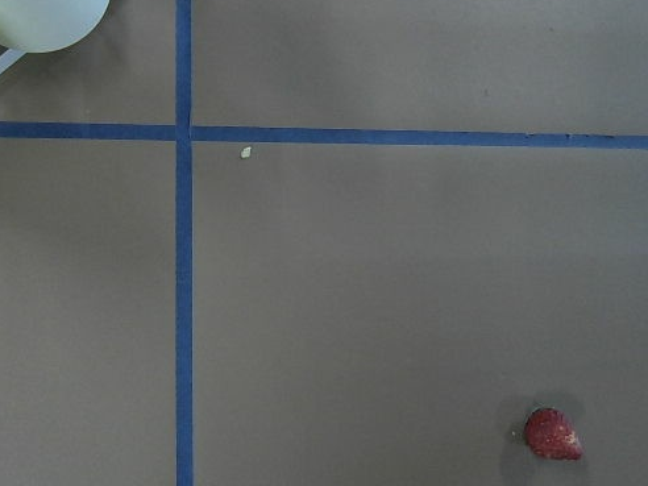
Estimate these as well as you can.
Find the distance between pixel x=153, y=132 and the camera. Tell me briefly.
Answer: The camera depth at pixel x=153, y=132 is 38 cm.
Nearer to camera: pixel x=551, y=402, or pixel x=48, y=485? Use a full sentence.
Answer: Comparing how far pixel x=551, y=402 and pixel x=48, y=485 are from the camera, the nearer is pixel x=48, y=485.
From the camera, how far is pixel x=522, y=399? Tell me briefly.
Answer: Pixel x=522, y=399 sits 41 cm from the camera.
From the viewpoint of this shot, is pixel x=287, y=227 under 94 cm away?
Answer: yep
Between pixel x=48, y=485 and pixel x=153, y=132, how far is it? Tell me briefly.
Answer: The distance separating pixel x=153, y=132 and pixel x=48, y=485 is roughly 21 cm.
